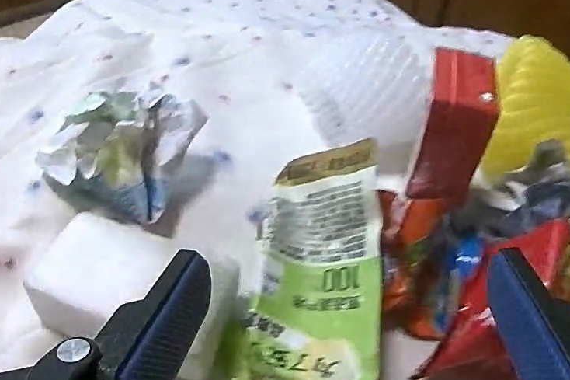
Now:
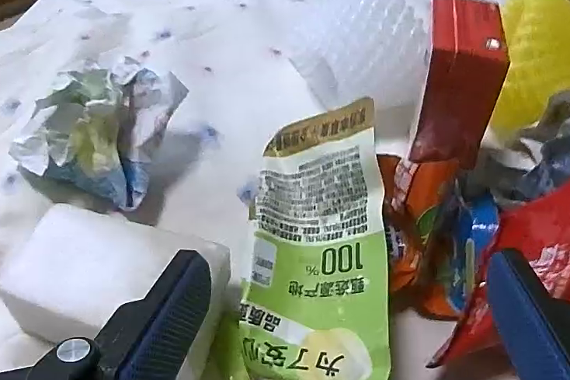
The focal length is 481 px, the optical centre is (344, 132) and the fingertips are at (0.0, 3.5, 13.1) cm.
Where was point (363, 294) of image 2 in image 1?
[358, 310]
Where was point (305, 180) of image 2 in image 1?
[311, 208]
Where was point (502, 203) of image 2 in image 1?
[486, 238]
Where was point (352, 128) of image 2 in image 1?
[357, 165]
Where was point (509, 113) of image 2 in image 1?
[499, 157]
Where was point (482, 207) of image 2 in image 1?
[468, 241]
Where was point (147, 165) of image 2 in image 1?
[167, 184]
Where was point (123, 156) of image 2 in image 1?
[146, 174]
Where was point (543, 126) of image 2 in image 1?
[529, 171]
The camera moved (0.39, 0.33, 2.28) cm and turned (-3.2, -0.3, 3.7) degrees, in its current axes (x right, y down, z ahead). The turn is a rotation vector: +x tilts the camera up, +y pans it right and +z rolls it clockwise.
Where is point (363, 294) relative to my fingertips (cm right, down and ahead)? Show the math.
Same point in image 1: (358, 310)
Lens distortion: too large to triangulate
Estimated depth ≈ 13.9 cm
Right of the camera ≈ 0.6 cm
Down from the camera ≈ 4.9 cm
From the fingertips = (right, down, depth) - fingertips = (0.6, 4.9, 13.9) - (0.0, 3.5, 13.1) = (0.6, 1.4, 0.8) cm
If I closed now, would that point be between the fingertips? maybe
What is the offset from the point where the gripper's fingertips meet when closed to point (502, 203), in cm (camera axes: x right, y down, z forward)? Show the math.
Same point in image 1: (486, 238)
Lens distortion: small
Corrected for the turn = (486, 238) rotated by (3.2, 0.3, -3.7) degrees = (493, 201)
Shift in x = 493 - 502 = -9 px, too small to triangulate
Estimated depth ≈ 19.8 cm
Right of the camera ≈ 6.8 cm
Down from the camera ≈ 3.1 cm
From the fingertips = (right, down, depth) - fingertips = (6.8, 3.1, 19.8) - (0.0, 3.5, 13.1) = (6.8, -0.4, 6.7) cm
If I closed now, would that point be between the fingertips? no
